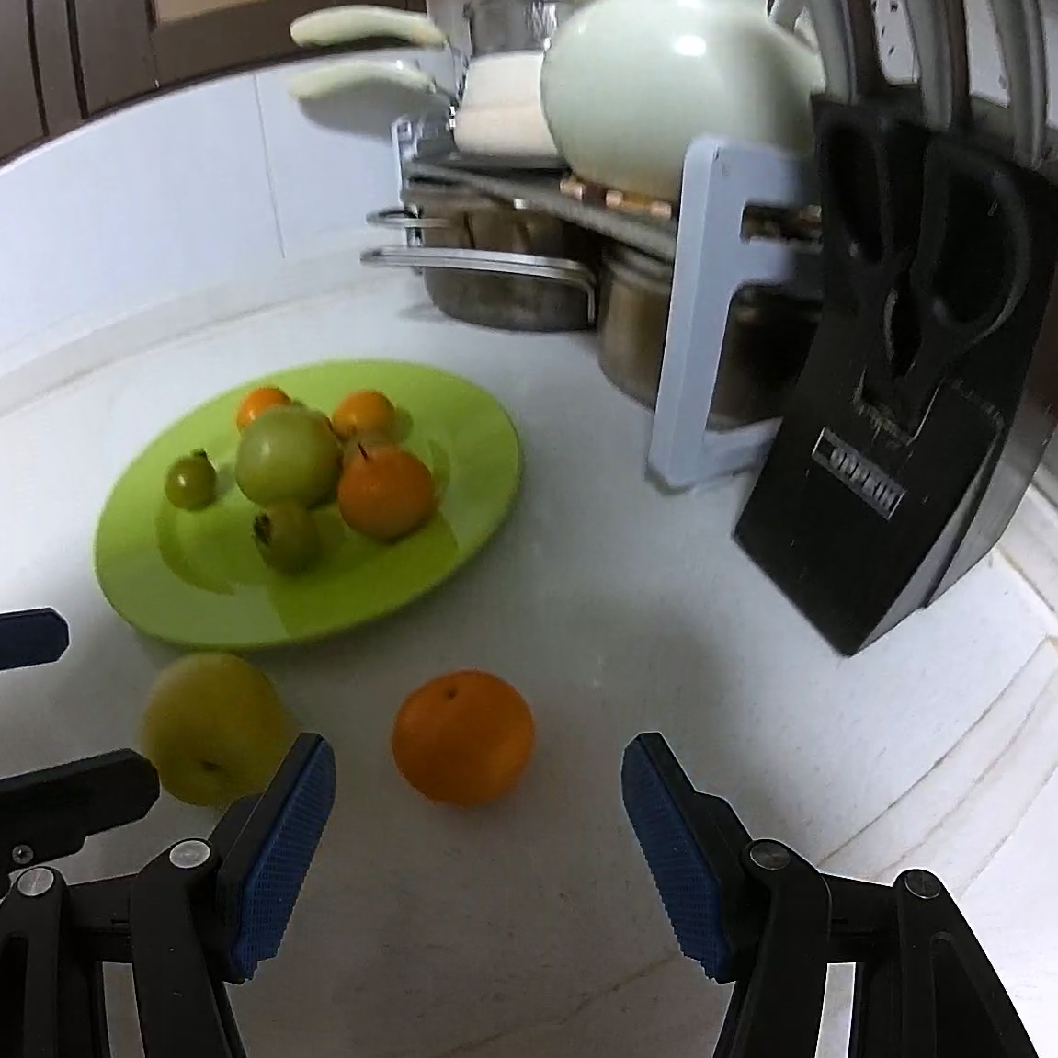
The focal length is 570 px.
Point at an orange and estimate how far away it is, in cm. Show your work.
Pixel: (462, 736)
Edge pixels: (394, 722), (531, 754)
Apparent size = √((531 - 394)² + (754 - 722)²) = 141 px
Real size ≈ 4.1 cm
Distance = focal length × real size / apparent size = 570 × 4.1 / 141 = 16.6 cm
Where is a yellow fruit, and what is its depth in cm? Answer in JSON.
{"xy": [214, 725], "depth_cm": 14.7}
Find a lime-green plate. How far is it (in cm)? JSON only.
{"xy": [462, 518], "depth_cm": 23.6}
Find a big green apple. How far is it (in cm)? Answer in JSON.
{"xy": [288, 459], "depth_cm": 23.5}
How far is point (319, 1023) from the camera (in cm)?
12.4
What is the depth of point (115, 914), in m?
0.06
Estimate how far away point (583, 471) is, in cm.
28.3
